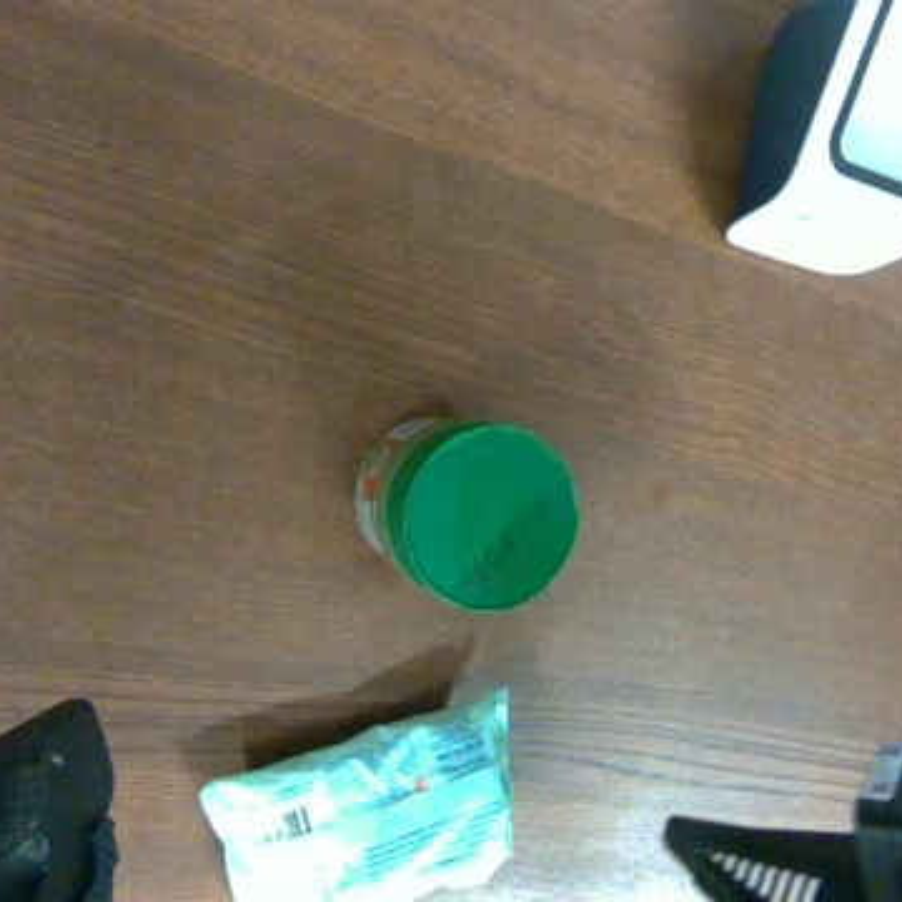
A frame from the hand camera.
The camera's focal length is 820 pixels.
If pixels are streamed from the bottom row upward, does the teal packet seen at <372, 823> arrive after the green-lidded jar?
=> no
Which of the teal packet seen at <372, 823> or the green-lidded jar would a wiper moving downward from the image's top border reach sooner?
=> the green-lidded jar
